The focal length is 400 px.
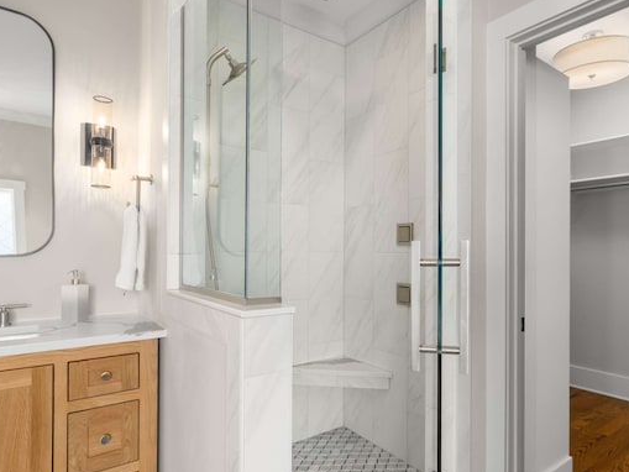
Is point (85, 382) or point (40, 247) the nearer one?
point (85, 382)

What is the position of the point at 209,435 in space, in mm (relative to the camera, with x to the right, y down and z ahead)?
(-325, 625, 1235)

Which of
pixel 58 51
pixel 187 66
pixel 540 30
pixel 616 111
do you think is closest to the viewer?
pixel 540 30

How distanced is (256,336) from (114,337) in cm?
85

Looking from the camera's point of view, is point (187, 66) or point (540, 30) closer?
point (540, 30)

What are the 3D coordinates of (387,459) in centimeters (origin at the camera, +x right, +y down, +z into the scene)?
(43, 131, 225)

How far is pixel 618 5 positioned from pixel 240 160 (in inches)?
49.1

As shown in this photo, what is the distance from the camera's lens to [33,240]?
1971mm

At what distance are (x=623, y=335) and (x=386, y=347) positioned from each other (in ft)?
8.21

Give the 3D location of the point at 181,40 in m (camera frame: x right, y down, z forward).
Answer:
(-0.57, -0.84, 1.78)

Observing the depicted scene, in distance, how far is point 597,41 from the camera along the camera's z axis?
201cm

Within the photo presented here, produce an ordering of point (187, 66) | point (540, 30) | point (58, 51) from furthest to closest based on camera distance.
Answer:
point (58, 51) → point (187, 66) → point (540, 30)

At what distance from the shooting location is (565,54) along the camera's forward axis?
2099mm

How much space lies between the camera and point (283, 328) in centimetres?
111

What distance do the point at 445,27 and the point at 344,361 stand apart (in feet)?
6.39

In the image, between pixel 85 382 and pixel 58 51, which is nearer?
pixel 85 382

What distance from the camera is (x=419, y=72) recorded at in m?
2.19

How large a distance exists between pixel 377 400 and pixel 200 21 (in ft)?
7.18

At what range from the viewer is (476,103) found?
1513 mm

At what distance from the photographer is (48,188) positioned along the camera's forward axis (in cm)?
201

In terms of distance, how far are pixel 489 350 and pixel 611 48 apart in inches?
70.3

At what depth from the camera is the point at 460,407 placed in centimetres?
140

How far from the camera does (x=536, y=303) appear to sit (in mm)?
1862
